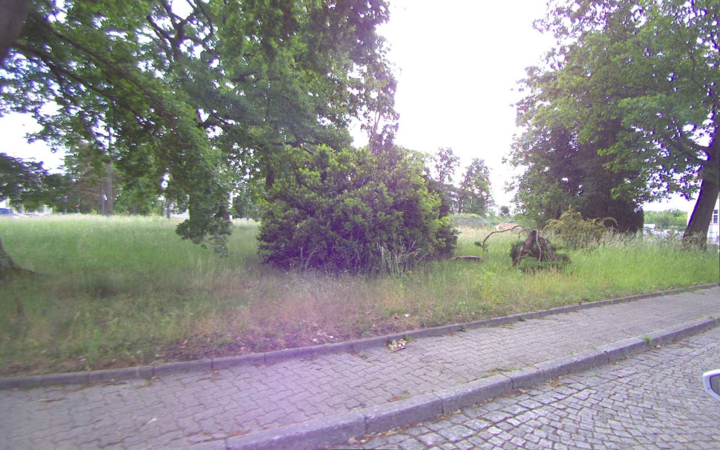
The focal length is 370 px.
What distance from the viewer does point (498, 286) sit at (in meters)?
7.07

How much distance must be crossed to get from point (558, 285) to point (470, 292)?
2.15 m

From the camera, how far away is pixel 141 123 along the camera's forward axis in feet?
24.2

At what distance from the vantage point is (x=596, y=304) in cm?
670

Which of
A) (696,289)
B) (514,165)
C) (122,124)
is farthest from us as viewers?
(514,165)

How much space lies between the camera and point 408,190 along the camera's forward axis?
1046 cm

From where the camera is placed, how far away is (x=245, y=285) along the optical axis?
271 inches

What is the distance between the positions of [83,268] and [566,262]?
11433 mm

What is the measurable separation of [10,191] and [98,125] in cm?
316

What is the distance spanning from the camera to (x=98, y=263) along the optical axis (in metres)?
8.67

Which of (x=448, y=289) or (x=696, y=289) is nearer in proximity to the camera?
(x=448, y=289)

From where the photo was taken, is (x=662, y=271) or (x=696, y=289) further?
(x=662, y=271)

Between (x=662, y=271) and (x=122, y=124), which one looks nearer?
(x=122, y=124)

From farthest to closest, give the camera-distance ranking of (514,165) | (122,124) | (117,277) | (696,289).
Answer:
(514,165) → (696,289) → (122,124) → (117,277)

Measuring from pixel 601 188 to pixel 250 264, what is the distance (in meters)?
20.6

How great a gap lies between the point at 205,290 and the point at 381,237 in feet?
14.8

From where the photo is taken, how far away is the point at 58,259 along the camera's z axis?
7.82 metres

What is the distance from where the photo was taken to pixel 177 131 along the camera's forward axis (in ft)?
21.3

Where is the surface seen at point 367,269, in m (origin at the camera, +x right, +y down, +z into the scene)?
(0.13, 1.06, 9.85)

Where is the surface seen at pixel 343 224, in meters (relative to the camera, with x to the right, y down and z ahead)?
(-0.49, -0.07, 9.26)

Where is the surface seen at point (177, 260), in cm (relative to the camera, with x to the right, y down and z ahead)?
(-487, 83, 970)

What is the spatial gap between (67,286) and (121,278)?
1.10 metres

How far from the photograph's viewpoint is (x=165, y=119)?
653 centimetres
